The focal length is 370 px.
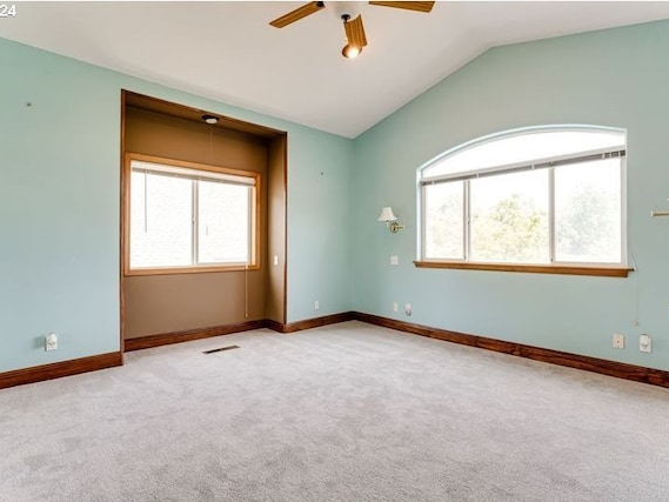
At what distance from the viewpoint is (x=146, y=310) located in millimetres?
4370

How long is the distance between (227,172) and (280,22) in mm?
2584

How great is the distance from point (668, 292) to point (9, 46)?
5.96 meters

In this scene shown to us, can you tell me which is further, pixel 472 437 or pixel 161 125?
pixel 161 125

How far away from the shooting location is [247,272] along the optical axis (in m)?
5.31

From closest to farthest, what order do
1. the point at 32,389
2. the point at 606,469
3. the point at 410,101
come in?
1. the point at 606,469
2. the point at 32,389
3. the point at 410,101

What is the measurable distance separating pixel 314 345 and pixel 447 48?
3752 mm

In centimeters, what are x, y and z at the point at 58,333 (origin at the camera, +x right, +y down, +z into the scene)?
(-251, 75, 336)

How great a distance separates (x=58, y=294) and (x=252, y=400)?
2.08m

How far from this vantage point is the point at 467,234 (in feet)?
15.1

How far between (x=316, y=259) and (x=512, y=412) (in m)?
3.37

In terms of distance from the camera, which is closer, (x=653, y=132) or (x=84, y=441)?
(x=84, y=441)

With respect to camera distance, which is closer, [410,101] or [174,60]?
[174,60]

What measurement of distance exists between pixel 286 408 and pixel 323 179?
3598 mm

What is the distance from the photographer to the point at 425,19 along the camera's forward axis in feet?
11.8

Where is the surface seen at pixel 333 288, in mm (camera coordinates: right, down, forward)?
(-18, 582, 5676)

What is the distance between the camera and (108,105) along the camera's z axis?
362 centimetres

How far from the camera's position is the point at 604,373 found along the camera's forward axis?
343cm

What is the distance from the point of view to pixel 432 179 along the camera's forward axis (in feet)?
16.2

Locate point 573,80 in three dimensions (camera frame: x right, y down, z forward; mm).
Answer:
(2384, -1702, 3653)

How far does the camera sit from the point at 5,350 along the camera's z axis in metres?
3.11

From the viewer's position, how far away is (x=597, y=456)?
210 centimetres

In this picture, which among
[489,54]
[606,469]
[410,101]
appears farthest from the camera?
[410,101]
